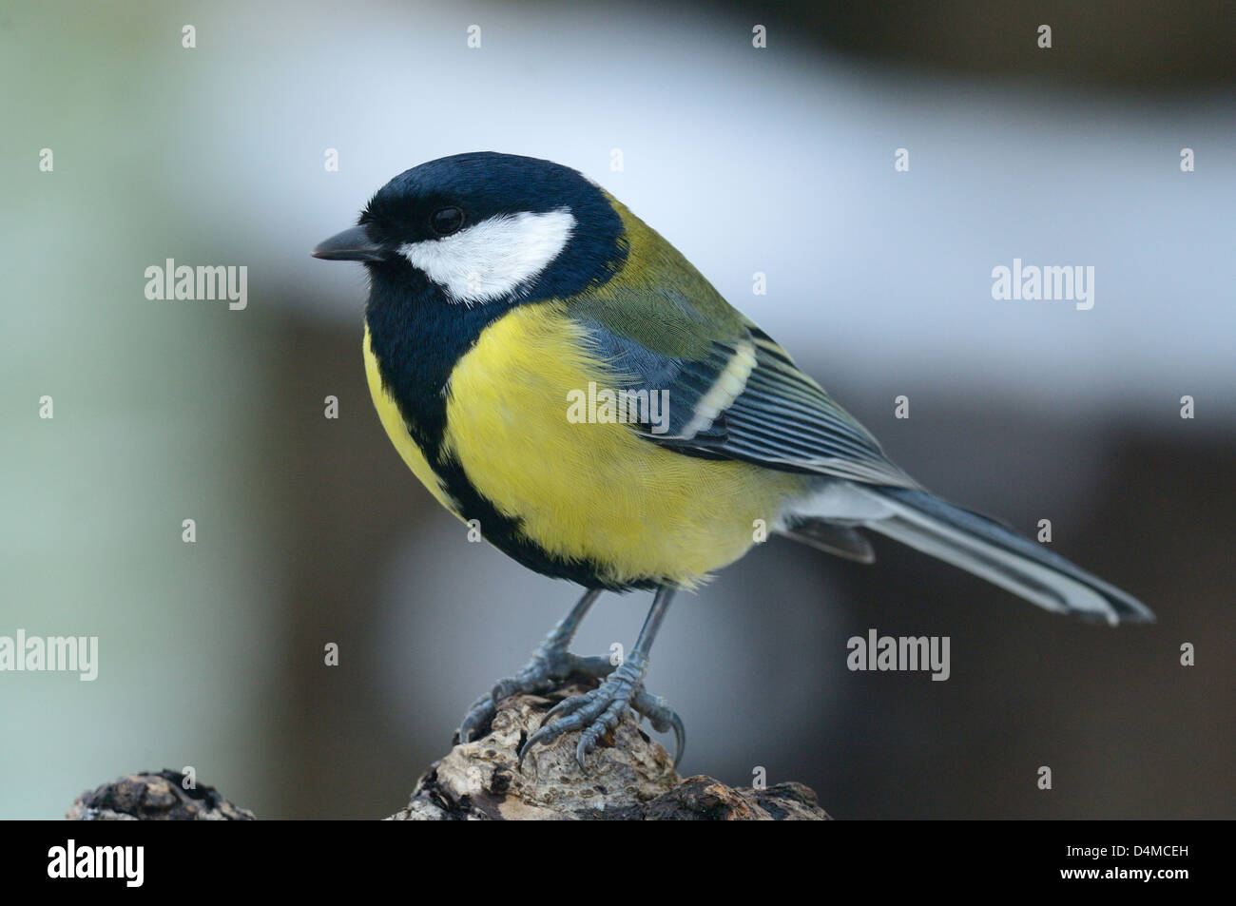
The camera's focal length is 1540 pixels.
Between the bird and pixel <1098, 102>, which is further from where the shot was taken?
Pixel <1098, 102>.
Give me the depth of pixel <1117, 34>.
About 30.6 cm.
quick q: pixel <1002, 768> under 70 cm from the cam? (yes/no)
Yes.
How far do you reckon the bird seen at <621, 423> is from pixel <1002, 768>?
About 12.6 cm.
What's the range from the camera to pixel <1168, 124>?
About 30.0 cm.
